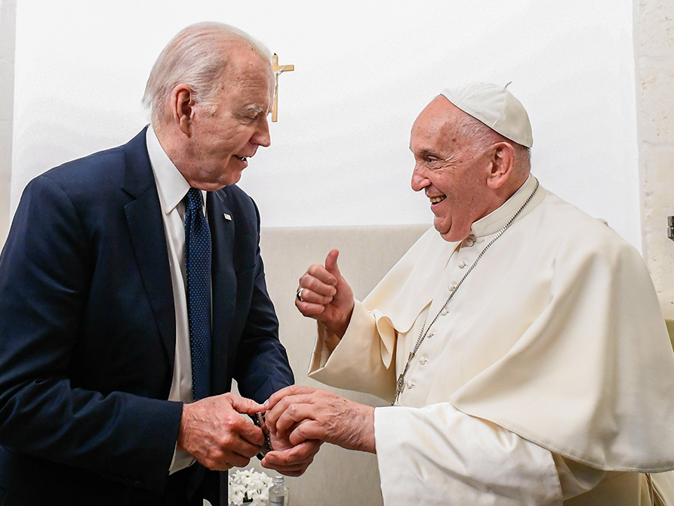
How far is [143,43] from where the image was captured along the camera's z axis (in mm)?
3922

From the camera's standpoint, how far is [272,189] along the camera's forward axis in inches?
141

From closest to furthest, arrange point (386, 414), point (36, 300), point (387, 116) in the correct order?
point (36, 300)
point (386, 414)
point (387, 116)

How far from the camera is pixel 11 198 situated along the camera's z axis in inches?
151

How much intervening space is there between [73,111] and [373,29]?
203 centimetres

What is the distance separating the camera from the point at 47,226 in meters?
1.44

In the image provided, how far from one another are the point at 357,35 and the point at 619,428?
253cm

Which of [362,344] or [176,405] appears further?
[362,344]

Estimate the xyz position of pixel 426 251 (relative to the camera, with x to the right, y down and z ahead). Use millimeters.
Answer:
(376, -5, 2580)

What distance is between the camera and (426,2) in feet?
10.7

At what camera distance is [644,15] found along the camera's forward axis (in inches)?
107

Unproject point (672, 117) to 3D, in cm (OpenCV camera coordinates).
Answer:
(145, -59, 265)

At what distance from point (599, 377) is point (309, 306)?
38.5 inches

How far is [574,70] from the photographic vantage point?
9.67 ft

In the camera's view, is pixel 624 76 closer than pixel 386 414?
No

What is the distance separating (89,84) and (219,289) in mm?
2784

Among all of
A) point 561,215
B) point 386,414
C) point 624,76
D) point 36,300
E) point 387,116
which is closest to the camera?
point 36,300

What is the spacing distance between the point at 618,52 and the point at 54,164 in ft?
11.0

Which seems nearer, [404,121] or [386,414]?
[386,414]

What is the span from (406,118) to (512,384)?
194 centimetres

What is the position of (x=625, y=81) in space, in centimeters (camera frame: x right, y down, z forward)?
(133, -79, 283)

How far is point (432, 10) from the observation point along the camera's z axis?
3263 millimetres

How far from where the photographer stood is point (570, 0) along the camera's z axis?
9.77 ft
